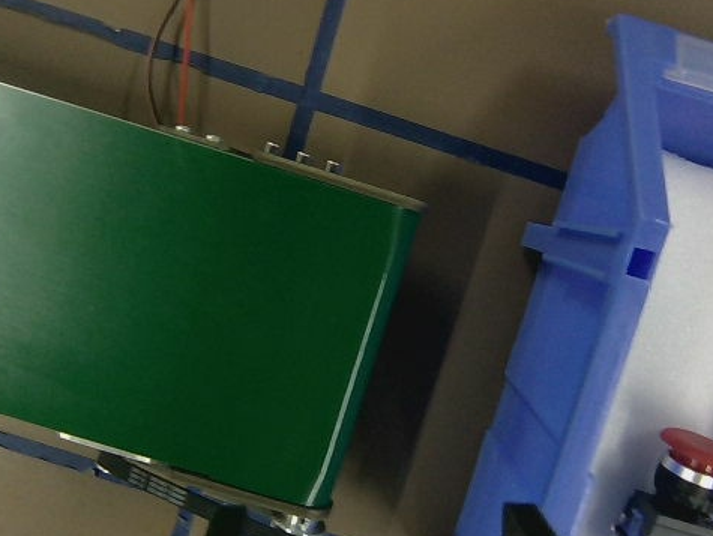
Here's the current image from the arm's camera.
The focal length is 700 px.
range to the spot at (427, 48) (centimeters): 37.9
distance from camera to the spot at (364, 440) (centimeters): 40.3
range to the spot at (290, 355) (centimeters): 32.4
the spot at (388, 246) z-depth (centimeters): 32.1
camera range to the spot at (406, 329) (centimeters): 39.7
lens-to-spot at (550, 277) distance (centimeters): 35.6
